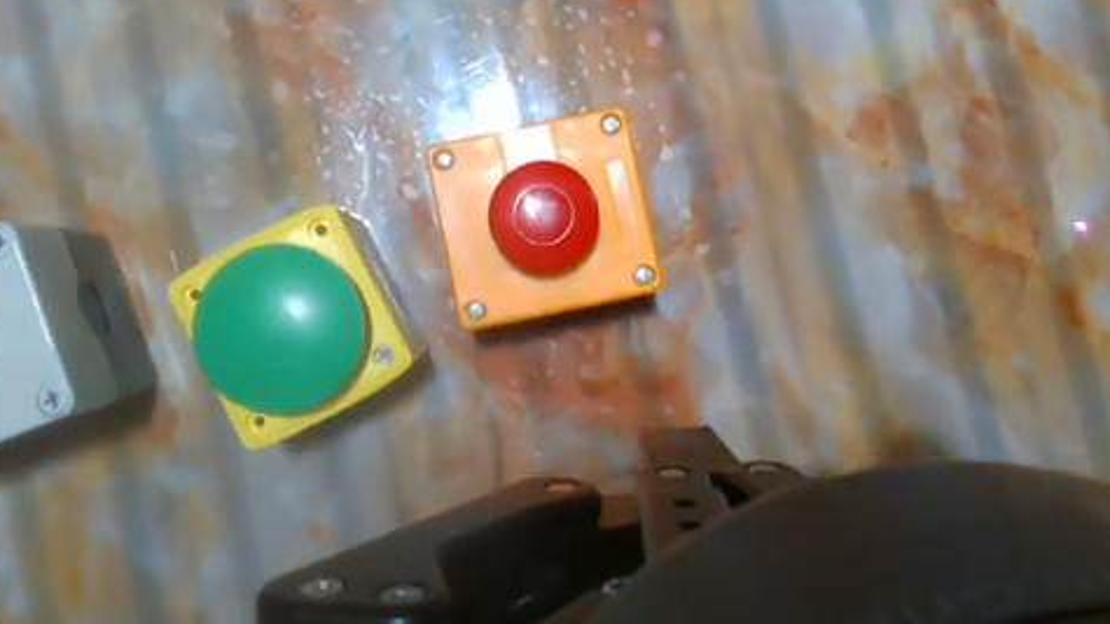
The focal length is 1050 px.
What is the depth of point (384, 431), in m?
0.456
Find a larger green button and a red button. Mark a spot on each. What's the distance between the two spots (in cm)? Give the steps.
Larger green button: pixel (279, 321), depth ≈ 36.9 cm
Red button: pixel (543, 206), depth ≈ 37.7 cm
Gap in the image plane ≈ 10.1 cm
Depth gap = 37.7 - 36.9 = 0.8 cm
Distance = √(gap in the image plane² + depth gap²) = √(10.1² + 0.8²) = 10.1 cm
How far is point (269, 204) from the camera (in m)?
0.464
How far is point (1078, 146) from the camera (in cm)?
45.9
